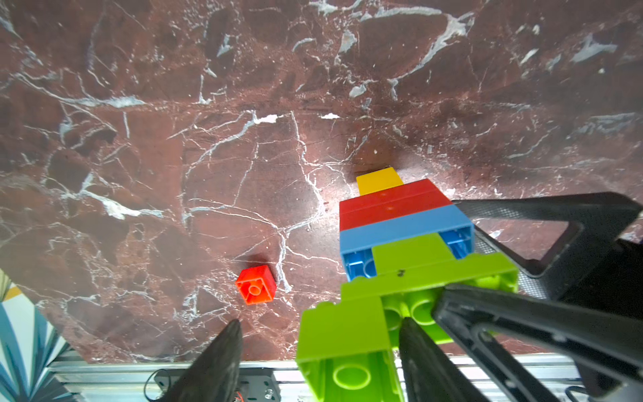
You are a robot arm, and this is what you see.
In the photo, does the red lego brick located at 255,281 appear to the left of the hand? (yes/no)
yes
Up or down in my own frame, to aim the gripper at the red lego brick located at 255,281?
Move the gripper down.
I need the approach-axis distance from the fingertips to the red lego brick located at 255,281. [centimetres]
It's 11.8 cm.
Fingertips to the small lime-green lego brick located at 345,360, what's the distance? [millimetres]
Estimated at 20 mm.
